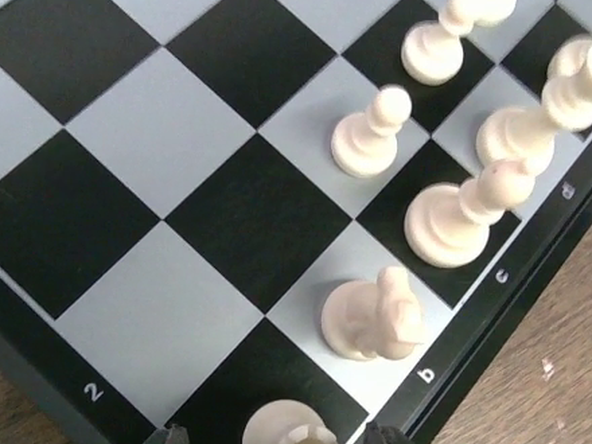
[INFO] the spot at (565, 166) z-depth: 0.143 metres
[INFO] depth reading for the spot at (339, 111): 0.135 metres
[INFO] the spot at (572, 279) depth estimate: 0.153 metres
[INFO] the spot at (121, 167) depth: 0.120 metres
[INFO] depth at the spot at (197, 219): 0.120 metres
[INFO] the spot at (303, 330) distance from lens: 0.116 metres
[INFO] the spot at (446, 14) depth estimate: 0.128 metres
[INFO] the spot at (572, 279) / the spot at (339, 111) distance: 0.084 metres
